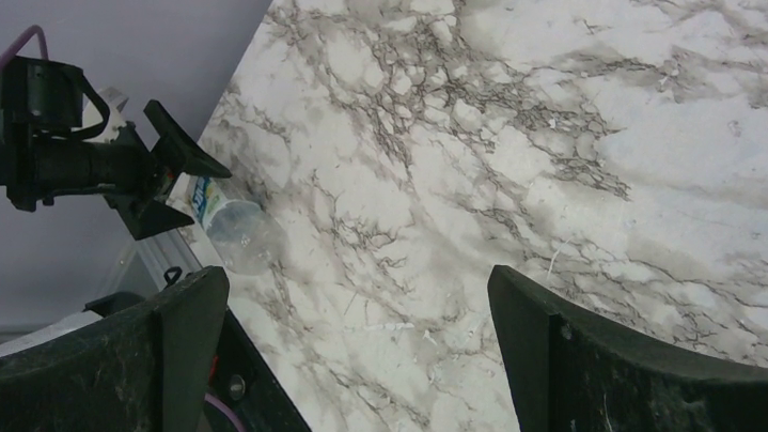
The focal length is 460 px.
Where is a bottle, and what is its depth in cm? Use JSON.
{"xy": [245, 232], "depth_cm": 55.4}
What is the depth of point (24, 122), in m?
0.412
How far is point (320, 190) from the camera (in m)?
0.549
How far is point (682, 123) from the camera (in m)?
0.345
